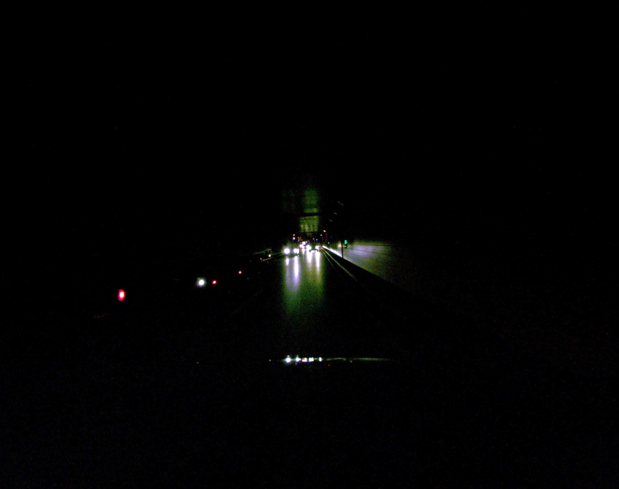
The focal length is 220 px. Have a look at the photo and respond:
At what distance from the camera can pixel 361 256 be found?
11061 millimetres

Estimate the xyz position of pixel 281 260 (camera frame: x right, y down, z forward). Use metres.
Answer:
(-3.02, 1.43, 22.50)

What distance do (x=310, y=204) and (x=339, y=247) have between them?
7115 mm

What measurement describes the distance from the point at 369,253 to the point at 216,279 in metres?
6.41

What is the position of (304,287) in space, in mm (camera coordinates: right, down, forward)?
(-246, 1562, 8414)

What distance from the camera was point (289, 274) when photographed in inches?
476

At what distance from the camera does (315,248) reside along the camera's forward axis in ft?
142

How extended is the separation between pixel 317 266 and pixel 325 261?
11.5ft

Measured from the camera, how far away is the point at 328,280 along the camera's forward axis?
31.6ft

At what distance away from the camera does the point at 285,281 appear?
394 inches

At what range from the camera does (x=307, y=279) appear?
33.6 feet

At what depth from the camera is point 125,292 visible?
2.78m

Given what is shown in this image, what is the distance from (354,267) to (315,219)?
1554 centimetres

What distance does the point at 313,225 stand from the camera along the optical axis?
120 ft

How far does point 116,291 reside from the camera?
2582 millimetres

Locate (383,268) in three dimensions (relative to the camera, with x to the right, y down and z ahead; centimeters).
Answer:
(253, 76, 753)
